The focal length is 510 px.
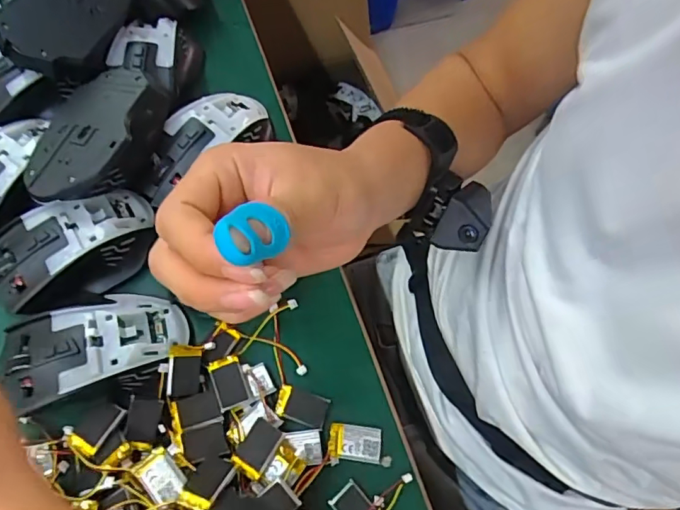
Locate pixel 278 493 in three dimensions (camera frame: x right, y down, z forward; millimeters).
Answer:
(-36, 135, 289)

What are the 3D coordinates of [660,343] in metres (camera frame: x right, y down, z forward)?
(0.156, 0.043, 0.269)

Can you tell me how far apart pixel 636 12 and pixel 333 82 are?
879 mm

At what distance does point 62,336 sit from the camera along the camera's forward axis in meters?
0.294

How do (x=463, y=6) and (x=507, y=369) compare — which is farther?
(x=463, y=6)

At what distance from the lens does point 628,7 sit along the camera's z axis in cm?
24.2

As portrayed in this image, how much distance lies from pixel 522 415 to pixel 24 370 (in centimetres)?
34.2

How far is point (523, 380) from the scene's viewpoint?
0.378 meters

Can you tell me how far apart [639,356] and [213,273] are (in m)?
0.227

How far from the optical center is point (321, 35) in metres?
1.142

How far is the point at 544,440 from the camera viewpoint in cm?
39.2

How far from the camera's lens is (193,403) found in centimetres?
31.7

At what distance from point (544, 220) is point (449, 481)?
24.4 cm

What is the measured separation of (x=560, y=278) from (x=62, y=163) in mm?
330

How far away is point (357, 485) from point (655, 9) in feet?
0.943

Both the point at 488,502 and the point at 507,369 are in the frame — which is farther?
the point at 488,502

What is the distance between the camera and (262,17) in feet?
3.234

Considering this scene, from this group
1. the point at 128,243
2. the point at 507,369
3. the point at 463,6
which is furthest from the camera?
the point at 463,6

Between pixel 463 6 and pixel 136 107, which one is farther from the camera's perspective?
pixel 463 6

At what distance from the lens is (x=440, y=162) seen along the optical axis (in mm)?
322

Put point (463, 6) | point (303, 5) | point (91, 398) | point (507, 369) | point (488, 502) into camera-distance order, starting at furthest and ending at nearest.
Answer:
point (463, 6)
point (303, 5)
point (488, 502)
point (507, 369)
point (91, 398)

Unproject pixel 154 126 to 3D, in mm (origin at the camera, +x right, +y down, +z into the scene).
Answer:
(-134, -92, 350)

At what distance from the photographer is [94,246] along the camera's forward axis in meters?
0.320
